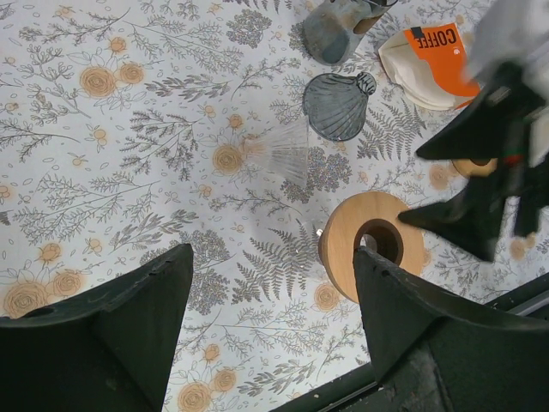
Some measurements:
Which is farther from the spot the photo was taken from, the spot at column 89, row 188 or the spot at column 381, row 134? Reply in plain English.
The spot at column 381, row 134, it's more distant.

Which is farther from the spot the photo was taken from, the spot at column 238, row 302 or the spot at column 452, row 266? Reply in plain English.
The spot at column 452, row 266, it's more distant.

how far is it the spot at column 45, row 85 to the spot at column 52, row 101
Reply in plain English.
About 2.0 centimeters apart.

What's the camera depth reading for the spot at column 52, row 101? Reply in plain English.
Around 38.7 centimeters.

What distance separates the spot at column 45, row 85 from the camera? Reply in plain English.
I'd estimate 38.6 centimeters.

